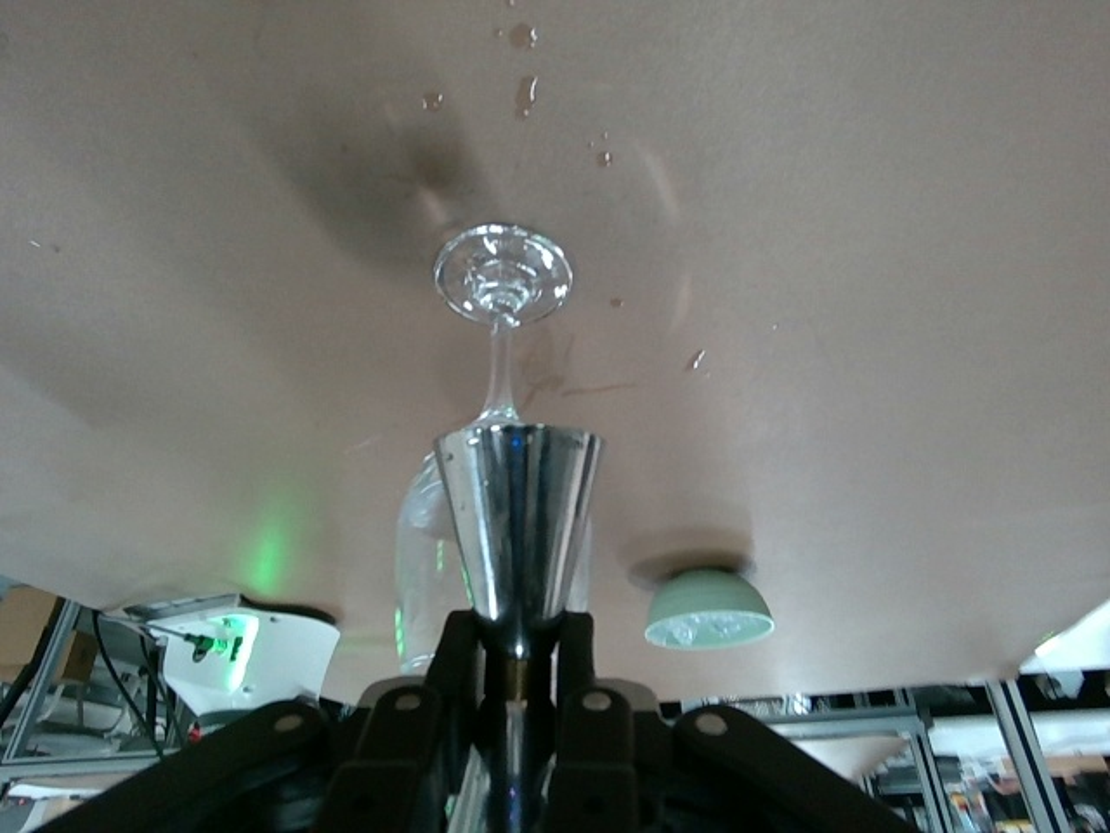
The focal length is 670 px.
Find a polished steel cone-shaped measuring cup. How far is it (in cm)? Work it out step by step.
Location: (517, 481)
Edges: (482, 619), (523, 425)
Size in the image = √((523 − 482)² + (619 − 425)²) = 198 px
Actual size ≈ 4.2 cm
Depth = focal length × actual size ÷ size in the image = 670 × 4.2 ÷ 198 = 14.2 cm
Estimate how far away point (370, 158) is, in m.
0.284
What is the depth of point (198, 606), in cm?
75.7
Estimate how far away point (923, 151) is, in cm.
28.5
